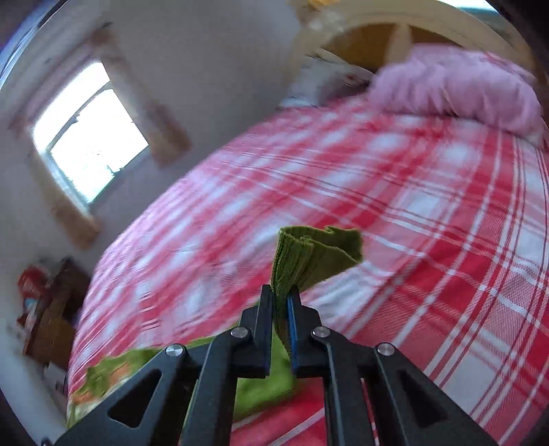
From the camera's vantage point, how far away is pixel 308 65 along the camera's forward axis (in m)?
1.03

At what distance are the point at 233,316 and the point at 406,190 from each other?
318mm

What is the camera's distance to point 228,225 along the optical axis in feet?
1.49

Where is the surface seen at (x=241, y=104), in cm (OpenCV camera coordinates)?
(-35.7, -134.8, 184.3)

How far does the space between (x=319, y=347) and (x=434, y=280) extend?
179mm

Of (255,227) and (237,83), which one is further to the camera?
(237,83)

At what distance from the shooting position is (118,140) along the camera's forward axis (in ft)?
4.99

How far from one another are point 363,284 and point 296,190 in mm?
257

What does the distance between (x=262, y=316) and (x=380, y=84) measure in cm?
68.9

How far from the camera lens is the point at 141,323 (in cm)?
35.6

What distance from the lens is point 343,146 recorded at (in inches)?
18.47

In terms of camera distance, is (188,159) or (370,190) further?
(188,159)

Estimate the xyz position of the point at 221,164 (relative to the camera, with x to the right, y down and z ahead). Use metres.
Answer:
(-0.257, -0.333, 0.923)

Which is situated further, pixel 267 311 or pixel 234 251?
pixel 234 251

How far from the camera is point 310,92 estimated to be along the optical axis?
884mm

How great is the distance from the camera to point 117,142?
1.52 metres

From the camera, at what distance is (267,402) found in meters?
0.16

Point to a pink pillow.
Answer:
[456, 89]
